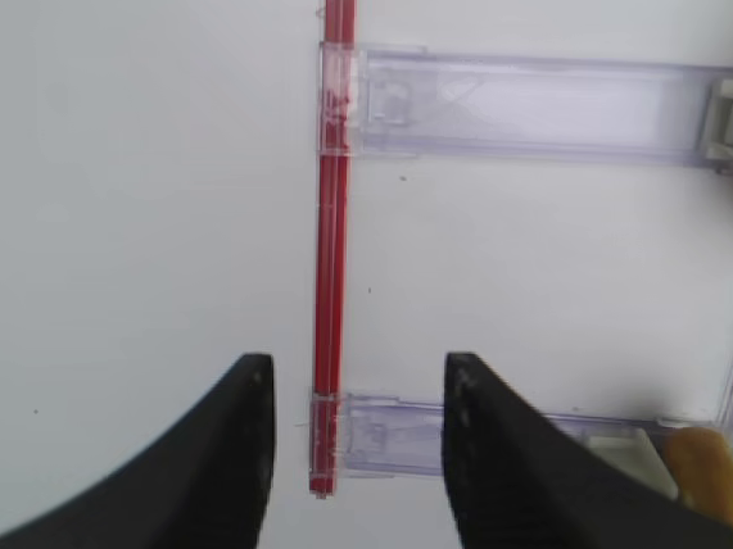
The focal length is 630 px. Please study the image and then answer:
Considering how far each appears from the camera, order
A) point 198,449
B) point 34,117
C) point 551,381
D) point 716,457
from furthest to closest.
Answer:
1. point 551,381
2. point 34,117
3. point 716,457
4. point 198,449

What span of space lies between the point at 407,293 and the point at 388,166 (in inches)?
2.02

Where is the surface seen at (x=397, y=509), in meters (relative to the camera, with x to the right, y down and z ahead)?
(0.014, 0.106, 0.288)

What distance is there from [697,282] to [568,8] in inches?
4.42

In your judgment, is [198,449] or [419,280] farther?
[419,280]

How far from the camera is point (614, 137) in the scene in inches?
8.71

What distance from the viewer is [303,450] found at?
0.915ft

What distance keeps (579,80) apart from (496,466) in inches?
6.62

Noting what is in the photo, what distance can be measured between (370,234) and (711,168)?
0.403 feet

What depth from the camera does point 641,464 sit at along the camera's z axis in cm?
24.4

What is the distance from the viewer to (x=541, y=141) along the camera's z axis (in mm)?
223

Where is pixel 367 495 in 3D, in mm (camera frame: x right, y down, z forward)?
(1, 99, 286)

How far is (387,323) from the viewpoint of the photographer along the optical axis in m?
0.25

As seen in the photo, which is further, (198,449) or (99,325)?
(99,325)

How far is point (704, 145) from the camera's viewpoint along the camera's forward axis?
0.22 meters

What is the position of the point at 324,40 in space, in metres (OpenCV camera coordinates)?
(-0.015, -0.081, 0.215)

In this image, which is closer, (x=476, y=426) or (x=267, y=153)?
(x=476, y=426)

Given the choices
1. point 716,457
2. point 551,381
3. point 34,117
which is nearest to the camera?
point 716,457

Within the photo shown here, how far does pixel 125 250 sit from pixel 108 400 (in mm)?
72

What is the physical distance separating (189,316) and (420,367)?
0.319 ft

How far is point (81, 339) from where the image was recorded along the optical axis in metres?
0.27

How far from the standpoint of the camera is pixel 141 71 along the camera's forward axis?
222 mm

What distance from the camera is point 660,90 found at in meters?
0.21
